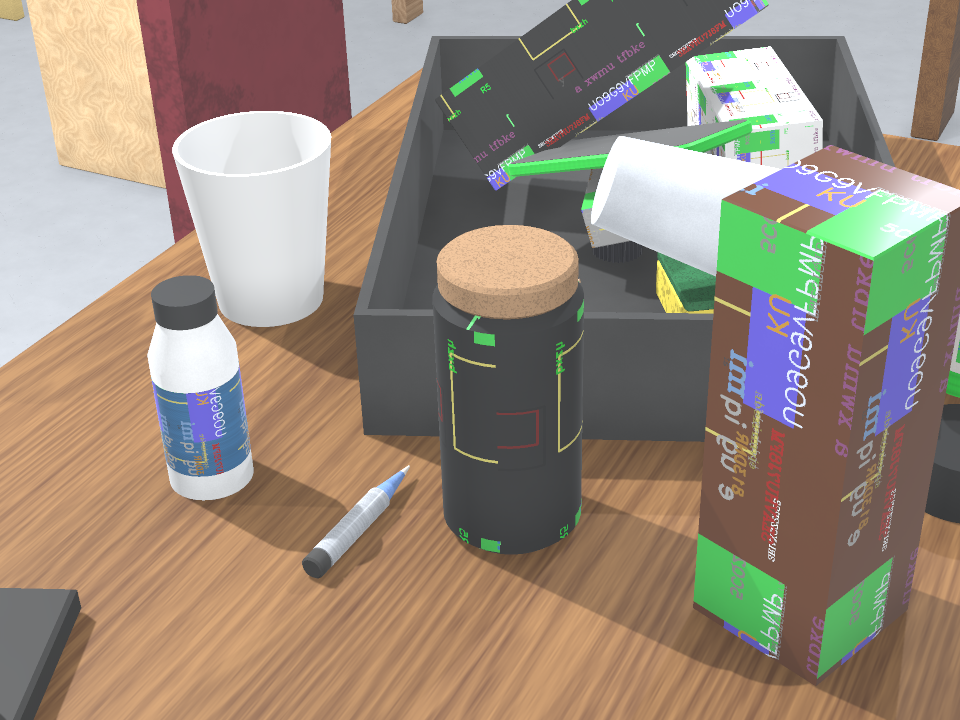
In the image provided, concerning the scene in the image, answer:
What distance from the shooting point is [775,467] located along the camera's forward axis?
583 millimetres

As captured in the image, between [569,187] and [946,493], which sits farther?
[569,187]

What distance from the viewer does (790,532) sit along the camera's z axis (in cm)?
59.1

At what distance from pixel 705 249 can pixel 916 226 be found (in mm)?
263

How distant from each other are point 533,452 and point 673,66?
34.9cm

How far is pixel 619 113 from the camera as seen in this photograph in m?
1.09

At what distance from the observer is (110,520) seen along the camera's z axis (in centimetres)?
72.5

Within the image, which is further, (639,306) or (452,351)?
(639,306)

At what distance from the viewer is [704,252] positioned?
2.578ft

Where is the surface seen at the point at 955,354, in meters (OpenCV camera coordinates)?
(0.256, -0.003, 0.784)

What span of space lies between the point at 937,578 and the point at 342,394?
331 mm

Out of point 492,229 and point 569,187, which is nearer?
point 492,229

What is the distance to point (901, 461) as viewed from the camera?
0.59 m

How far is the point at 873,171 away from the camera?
563mm

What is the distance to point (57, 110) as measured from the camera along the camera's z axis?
9.600ft

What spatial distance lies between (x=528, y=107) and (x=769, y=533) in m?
0.42

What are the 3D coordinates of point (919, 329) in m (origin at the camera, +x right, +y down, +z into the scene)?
(0.166, -0.012, 0.551)
